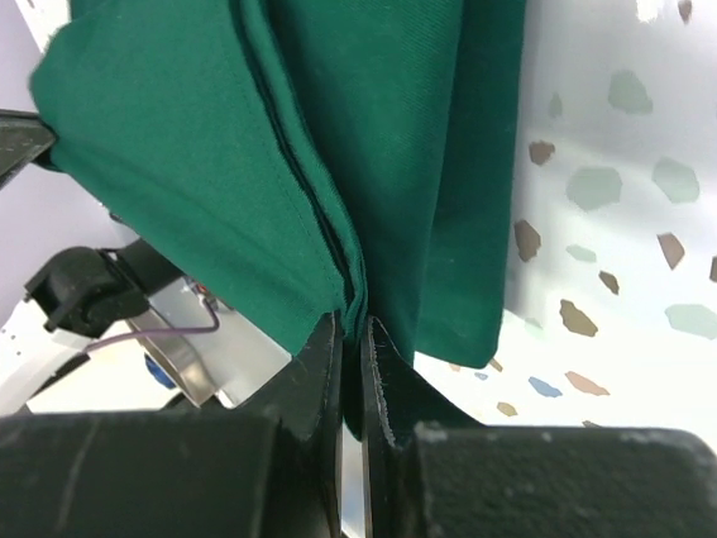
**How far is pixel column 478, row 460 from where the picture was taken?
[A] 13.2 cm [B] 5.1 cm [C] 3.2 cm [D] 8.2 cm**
C

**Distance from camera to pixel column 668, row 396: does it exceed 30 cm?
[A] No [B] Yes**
A

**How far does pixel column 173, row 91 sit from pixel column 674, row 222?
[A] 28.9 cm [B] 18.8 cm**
B

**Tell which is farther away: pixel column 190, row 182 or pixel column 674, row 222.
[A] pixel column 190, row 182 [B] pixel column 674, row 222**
A

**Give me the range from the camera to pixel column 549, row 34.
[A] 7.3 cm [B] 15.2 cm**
B

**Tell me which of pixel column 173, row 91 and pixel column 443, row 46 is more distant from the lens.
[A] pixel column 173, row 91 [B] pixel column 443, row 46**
A

